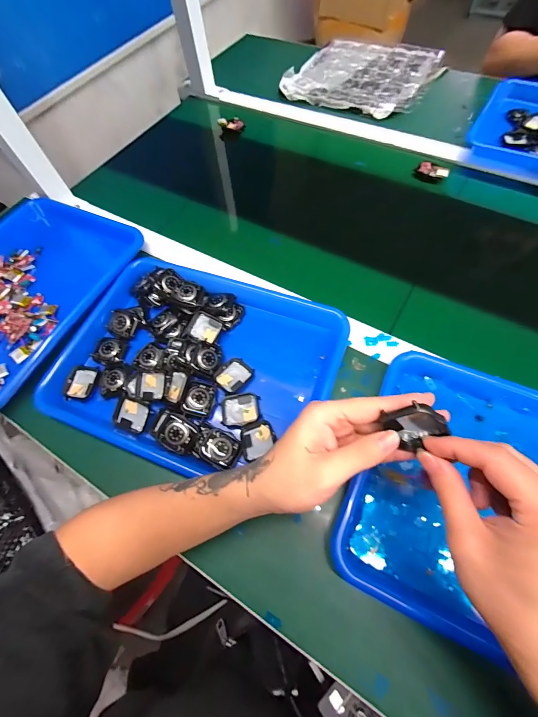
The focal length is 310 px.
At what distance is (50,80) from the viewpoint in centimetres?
92.6

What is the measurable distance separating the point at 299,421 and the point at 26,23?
1260mm

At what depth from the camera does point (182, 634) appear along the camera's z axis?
0.431 meters

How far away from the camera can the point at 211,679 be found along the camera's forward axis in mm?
341

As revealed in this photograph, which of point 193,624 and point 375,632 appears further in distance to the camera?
point 193,624

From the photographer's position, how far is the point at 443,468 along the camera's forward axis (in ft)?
0.699

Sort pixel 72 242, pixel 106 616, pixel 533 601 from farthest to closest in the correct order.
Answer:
pixel 72 242, pixel 106 616, pixel 533 601

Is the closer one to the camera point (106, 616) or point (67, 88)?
point (106, 616)

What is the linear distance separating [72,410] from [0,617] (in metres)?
0.202

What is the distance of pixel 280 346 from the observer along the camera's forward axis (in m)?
0.418

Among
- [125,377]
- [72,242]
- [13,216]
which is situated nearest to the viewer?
[125,377]

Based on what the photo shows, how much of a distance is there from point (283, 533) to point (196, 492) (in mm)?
124

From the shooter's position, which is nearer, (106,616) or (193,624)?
(106,616)

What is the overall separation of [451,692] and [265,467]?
0.834 feet

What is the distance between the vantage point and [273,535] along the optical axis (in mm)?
319

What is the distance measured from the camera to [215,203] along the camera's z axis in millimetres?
893

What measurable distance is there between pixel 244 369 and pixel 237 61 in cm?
78.5

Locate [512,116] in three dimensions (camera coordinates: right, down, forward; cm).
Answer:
(43.4, -43.0, 55.1)

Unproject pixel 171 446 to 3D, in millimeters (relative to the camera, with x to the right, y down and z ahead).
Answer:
(-107, 97, 340)

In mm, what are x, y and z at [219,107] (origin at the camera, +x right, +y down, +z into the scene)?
(-114, -581, 717)

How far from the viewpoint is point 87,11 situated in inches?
35.26

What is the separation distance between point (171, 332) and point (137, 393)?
0.089 meters

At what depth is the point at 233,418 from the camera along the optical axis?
364 millimetres
